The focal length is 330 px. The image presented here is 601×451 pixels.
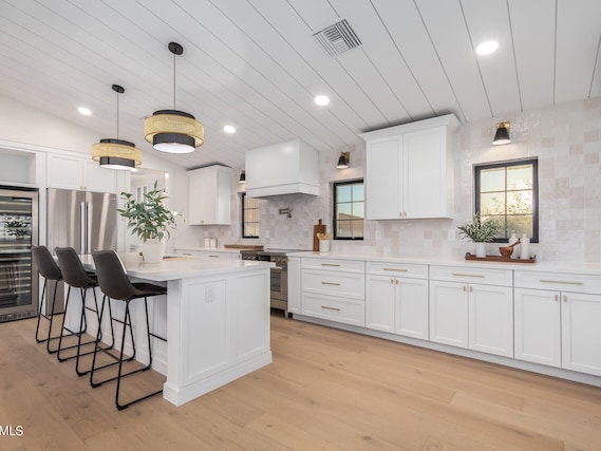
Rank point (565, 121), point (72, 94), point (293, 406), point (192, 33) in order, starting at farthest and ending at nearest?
point (72, 94)
point (565, 121)
point (192, 33)
point (293, 406)

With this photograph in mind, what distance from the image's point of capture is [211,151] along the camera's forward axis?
17.5ft

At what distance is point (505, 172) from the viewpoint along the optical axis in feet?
11.5

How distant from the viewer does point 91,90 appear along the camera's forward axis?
12.4 feet

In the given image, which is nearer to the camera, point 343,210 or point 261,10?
point 261,10

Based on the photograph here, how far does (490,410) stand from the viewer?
7.24 feet

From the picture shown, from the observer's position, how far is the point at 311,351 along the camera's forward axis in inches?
126

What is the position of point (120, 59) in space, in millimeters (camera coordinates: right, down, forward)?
(-1731, -1596, 3099)

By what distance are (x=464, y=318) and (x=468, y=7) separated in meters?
2.45

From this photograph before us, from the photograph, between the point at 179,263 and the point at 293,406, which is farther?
the point at 179,263

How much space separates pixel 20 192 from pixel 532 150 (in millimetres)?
5984

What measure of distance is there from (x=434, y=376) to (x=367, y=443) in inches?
44.0

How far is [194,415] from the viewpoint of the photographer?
2.05m

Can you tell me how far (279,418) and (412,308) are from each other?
1844 mm

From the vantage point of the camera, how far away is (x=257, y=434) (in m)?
1.88

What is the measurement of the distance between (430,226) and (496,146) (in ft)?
3.46

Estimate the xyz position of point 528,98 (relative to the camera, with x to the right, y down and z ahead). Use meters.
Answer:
(2.09, -1.17, 3.11)

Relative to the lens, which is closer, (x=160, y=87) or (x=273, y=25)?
(x=273, y=25)

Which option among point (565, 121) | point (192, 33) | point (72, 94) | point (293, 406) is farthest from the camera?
point (72, 94)

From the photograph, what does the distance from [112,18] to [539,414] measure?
4192 millimetres

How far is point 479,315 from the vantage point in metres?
2.99

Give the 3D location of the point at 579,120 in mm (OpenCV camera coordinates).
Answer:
(2512, -944, 3077)

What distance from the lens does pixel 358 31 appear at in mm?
2451
